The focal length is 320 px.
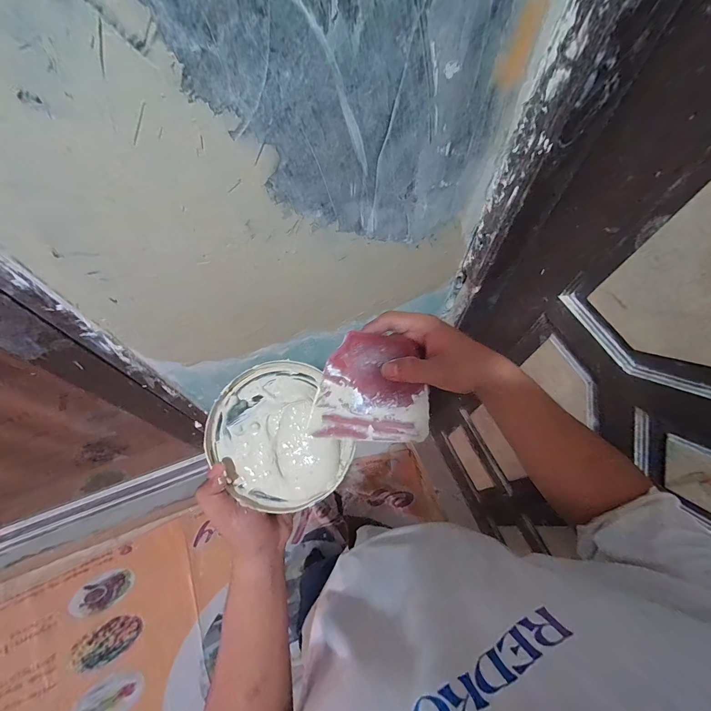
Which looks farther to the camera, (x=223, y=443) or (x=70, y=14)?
(x=223, y=443)

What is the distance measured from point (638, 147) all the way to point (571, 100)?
105mm

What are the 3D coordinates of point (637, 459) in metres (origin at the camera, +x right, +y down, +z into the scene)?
(0.444, 0.163, 0.507)

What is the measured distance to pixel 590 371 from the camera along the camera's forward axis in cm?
53.5

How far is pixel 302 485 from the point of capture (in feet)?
1.084

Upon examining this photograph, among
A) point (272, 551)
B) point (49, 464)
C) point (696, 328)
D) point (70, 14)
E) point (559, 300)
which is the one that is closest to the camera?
point (70, 14)

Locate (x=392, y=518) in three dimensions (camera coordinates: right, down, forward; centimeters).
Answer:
(14.9, 66.5, 130.9)

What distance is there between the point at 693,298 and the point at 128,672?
176.9cm

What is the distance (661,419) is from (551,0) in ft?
1.677

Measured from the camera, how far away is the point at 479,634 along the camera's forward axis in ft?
0.750

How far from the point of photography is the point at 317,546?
126.4cm

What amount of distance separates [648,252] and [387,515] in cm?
122.9

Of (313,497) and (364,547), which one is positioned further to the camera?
(364,547)

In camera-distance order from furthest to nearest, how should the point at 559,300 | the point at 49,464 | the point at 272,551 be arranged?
the point at 49,464
the point at 559,300
the point at 272,551

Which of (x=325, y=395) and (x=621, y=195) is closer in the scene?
(x=325, y=395)

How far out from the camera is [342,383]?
305mm

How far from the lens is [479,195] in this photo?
1.555ft

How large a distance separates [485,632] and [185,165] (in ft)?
1.503

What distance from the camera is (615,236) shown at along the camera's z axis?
0.421m

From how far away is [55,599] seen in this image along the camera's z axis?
1.153 metres

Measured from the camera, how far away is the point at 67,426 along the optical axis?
124.0 cm

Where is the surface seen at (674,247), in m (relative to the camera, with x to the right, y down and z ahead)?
(0.361, -0.122, 0.363)

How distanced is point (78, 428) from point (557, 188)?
1684 mm
